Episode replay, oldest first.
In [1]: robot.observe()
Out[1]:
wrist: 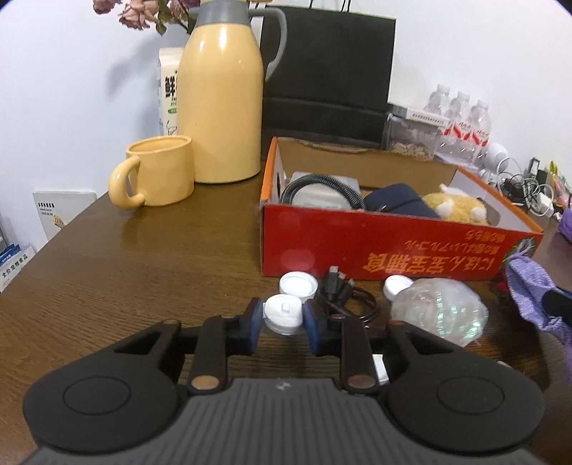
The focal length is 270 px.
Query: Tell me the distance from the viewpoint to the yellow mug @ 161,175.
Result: 30.4 centimetres
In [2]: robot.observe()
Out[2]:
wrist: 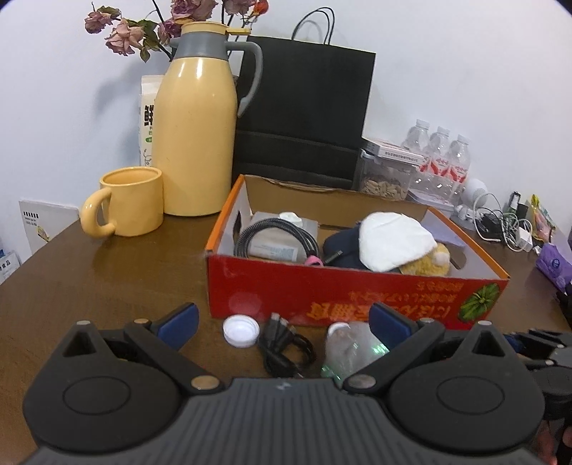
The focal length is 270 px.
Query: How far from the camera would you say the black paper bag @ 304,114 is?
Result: 46.3 centimetres
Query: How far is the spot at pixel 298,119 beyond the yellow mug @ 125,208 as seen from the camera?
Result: 16.4 centimetres
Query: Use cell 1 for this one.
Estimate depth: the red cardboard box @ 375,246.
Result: 20.5 centimetres
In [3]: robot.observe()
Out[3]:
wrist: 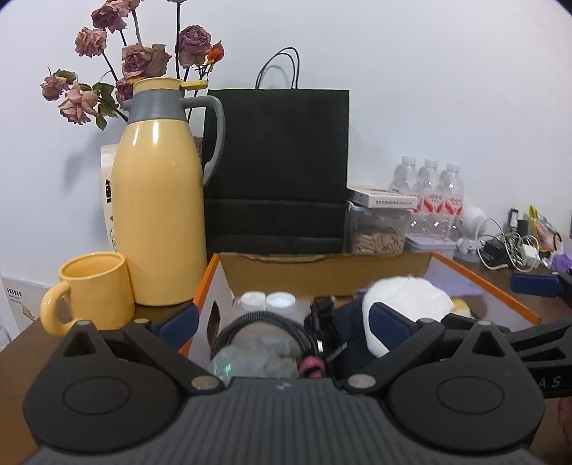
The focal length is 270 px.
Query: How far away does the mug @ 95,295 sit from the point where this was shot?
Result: 24.0 centimetres
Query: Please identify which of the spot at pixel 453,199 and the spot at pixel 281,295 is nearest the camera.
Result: The spot at pixel 281,295
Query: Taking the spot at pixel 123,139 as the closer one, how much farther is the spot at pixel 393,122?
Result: 23.1 centimetres
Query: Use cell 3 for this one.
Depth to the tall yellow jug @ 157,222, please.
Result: 30.6 centimetres
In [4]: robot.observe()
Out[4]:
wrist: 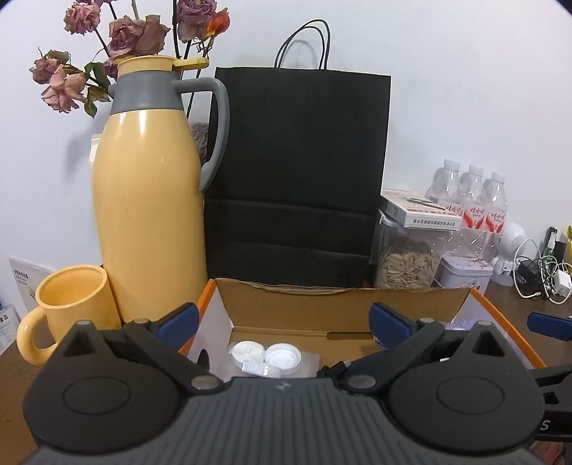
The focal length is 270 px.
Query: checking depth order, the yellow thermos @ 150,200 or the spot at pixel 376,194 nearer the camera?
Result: The yellow thermos @ 150,200
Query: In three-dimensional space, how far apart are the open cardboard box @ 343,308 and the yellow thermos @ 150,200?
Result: 23.4 centimetres
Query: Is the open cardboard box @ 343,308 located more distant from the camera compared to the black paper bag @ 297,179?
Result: No
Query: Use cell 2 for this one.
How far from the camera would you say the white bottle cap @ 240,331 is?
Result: 20.8 centimetres
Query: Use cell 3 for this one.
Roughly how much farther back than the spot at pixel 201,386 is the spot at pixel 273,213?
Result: 39.8 centimetres
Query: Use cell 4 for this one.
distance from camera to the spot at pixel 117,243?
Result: 24.3 centimetres
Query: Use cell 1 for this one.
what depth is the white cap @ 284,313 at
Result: 13.7 centimetres
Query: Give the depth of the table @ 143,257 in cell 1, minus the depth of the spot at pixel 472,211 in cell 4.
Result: -16.8 centimetres
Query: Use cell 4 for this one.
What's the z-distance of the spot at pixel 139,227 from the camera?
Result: 24.3 centimetres
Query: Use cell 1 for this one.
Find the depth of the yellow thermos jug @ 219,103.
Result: 33.1 centimetres
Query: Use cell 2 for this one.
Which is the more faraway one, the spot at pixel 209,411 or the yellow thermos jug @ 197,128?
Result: The yellow thermos jug @ 197,128
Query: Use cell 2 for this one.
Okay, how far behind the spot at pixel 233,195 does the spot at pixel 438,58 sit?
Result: 15.1 centimetres
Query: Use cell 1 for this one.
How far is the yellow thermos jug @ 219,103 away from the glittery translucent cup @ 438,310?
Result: 35.3 centimetres
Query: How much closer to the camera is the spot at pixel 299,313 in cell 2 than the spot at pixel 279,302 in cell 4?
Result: 6.0 centimetres
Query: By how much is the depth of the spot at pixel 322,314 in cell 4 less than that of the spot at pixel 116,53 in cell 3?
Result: 14.7 centimetres
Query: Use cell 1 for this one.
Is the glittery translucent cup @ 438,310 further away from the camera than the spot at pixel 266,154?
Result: No
